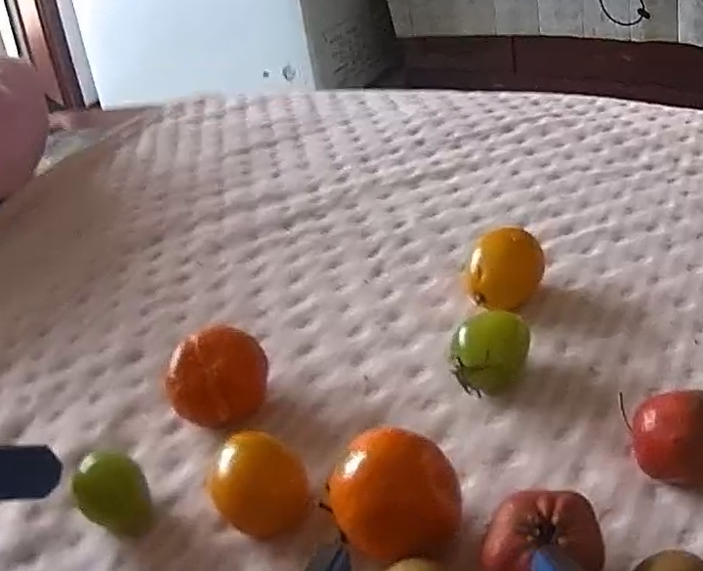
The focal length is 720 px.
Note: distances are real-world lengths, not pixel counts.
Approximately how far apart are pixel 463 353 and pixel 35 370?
21.0cm

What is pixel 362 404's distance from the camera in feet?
0.881

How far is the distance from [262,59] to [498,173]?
1601 millimetres

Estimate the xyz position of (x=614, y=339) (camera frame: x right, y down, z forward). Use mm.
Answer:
(103, 20, 272)

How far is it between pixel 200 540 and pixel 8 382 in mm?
160

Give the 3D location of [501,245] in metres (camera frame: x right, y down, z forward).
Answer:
(0.061, -0.017, 0.295)

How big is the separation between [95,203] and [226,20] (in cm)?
153.5

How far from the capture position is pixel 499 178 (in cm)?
41.3

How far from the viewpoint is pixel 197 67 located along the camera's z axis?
1.993 meters

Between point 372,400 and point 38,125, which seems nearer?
point 372,400

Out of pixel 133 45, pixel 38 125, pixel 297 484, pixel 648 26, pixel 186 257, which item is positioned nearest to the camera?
pixel 297 484

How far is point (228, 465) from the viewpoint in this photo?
8.61 inches

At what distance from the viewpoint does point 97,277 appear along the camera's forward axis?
0.399 metres

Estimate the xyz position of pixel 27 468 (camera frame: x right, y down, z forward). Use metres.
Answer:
(-0.112, 0.058, 0.225)

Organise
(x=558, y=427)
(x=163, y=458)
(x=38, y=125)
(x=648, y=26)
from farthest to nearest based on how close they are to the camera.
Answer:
(x=648, y=26)
(x=38, y=125)
(x=163, y=458)
(x=558, y=427)

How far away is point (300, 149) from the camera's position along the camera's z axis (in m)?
0.502

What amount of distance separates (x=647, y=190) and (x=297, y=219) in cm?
19.6

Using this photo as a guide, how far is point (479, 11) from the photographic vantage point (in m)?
1.766

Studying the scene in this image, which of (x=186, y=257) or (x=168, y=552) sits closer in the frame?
(x=168, y=552)

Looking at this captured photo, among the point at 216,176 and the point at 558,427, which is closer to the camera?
the point at 558,427

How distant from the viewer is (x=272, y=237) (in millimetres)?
394

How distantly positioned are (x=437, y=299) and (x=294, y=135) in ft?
0.841

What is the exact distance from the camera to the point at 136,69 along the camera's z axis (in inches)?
82.28
